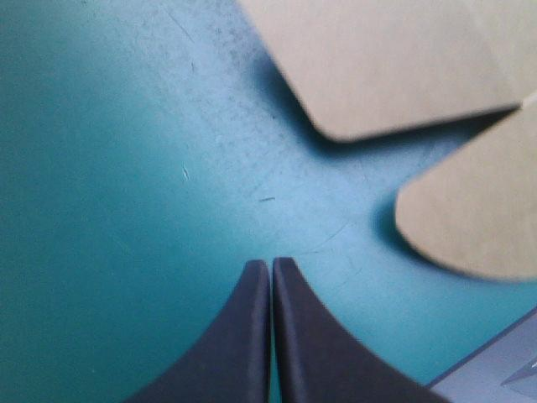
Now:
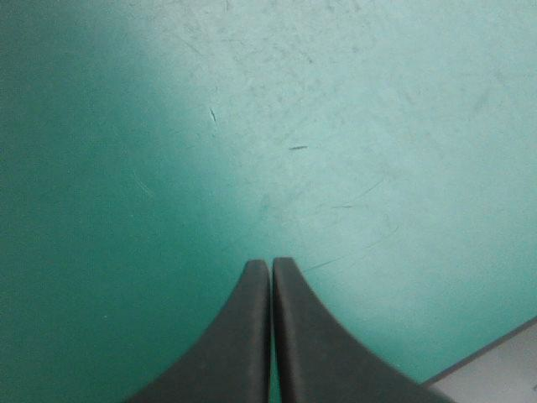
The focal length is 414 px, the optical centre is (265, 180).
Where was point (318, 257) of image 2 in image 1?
hidden
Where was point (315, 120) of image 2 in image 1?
[281, 172]
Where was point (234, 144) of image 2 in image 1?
[207, 199]
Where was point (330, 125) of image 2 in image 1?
[294, 176]
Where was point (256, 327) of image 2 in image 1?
on the gripper
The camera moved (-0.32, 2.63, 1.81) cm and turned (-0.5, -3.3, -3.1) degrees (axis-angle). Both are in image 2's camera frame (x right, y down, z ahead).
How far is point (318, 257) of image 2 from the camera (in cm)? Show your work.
Match in image 1: hidden, so can't triangulate
Depth ≈ 20.4 cm
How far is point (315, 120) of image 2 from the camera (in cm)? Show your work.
Match in image 1: (281, 172)
Lens distortion: small
With the camera's turn undone = (281, 172) rotated by (0.5, 3.3, 3.1) degrees = (305, 170)
Parallax in y = 170 − 120 = 50 px
Pixels from centre = 170 − 180 = -10 px
Depth = (focal length × move down − pixels from centre × move ahead) ÷ parallax = (414 × 2.63 − (-10) × 1.81) ÷ 50 = (1088.82 − (-18.1)) ÷ 50 = 1106.92 ÷ 50 = 22.1 cm
